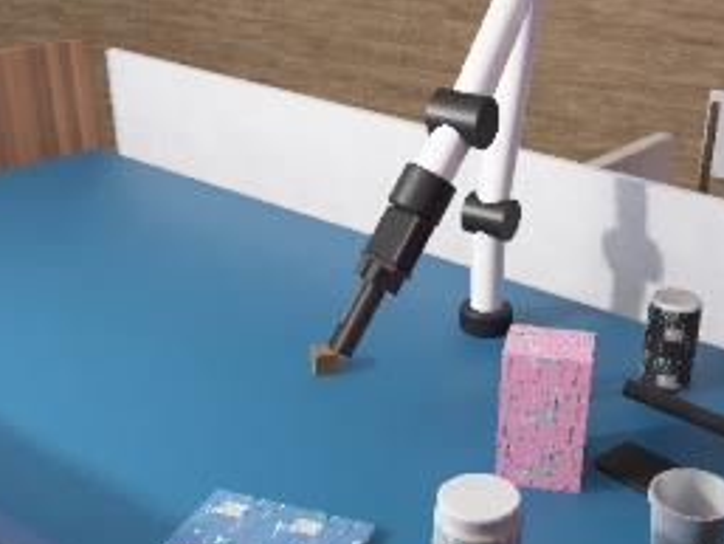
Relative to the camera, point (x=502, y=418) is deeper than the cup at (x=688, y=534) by 19 centimetres.
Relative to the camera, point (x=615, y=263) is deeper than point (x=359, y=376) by 21 centimetres.
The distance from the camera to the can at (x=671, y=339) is 125 centimetres.
